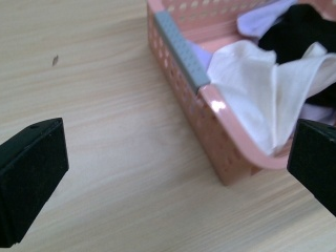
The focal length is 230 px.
### Which one's nearer, the surface at <169, 195> or the surface at <93, 63>?
[a] the surface at <169, 195>
[b] the surface at <93, 63>
a

### Now determine: the surface at <157, 38> or the white cloth located at <265, 94>, which is farther from the camera?
[a] the surface at <157, 38>
[b] the white cloth located at <265, 94>
a

### Depth estimate for the surface at <226, 234>, please.
[a] 403 millimetres
[b] 40 millimetres
[c] 187 millimetres
[d] 87 millimetres
c

